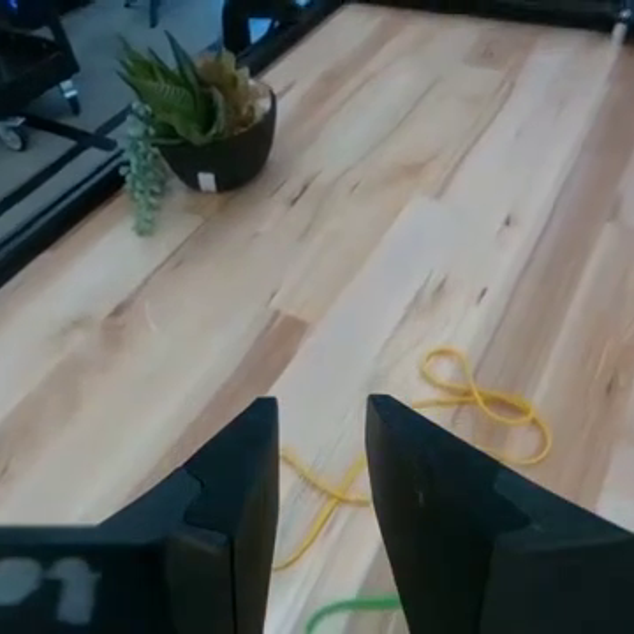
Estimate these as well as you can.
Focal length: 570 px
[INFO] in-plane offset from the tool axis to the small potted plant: Left: 6.2 cm, then up: 5.8 cm.
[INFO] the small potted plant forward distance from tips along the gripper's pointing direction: 33.4 cm.
